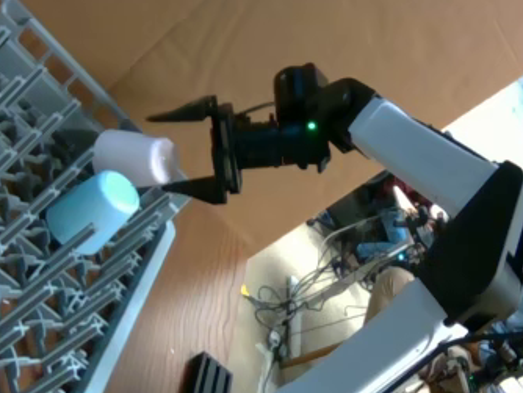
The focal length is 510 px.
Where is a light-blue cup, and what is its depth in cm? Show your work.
Pixel: (99, 202)
Edges: (61, 241), (125, 177)
Apparent size = √((125 − 61)² + (241 − 177)²) = 91 px
Actual size ≈ 10.1 cm
Depth = focal length × actual size / apparent size = 510 × 10.1 / 91 = 56.6 cm
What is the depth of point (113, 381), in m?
0.568
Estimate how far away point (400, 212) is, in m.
2.806
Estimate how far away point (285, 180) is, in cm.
95.3
